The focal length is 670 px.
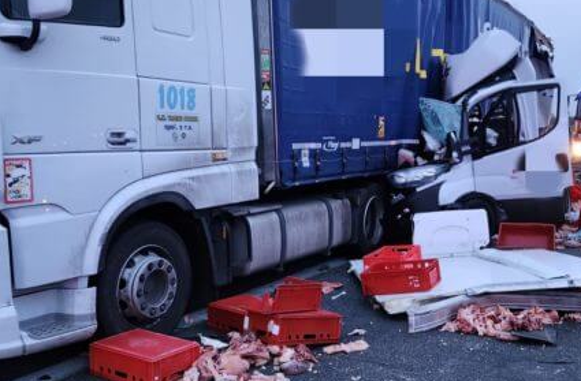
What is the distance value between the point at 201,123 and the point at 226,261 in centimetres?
114

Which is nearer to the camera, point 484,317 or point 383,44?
point 484,317

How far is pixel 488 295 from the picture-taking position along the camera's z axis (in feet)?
16.8

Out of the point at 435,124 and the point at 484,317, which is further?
the point at 435,124

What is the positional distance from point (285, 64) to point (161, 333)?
2621 mm

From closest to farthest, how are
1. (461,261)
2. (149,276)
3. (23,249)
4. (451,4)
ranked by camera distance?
(23,249), (149,276), (461,261), (451,4)

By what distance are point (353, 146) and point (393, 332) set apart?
104 inches

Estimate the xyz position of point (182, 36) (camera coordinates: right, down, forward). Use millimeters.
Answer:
(-745, -1069, 4714)

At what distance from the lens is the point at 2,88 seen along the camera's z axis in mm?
3640

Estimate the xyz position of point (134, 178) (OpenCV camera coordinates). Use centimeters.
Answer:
(-100, -8, 435)

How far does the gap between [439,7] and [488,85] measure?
126cm

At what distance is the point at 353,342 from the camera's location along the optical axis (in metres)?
4.63

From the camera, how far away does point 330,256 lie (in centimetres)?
804

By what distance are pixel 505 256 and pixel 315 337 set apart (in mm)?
2548

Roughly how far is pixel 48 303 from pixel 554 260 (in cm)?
435

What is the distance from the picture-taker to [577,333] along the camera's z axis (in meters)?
4.75

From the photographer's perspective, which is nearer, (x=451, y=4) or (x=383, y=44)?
(x=383, y=44)

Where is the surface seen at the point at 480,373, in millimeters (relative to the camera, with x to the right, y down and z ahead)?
(1166, 1125, 4002)

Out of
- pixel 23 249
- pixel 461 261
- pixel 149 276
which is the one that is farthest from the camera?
pixel 461 261

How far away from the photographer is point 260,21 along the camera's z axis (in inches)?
218

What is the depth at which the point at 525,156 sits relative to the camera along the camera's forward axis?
7.85 metres

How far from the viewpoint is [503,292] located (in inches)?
203

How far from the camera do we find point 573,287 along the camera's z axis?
16.9 ft
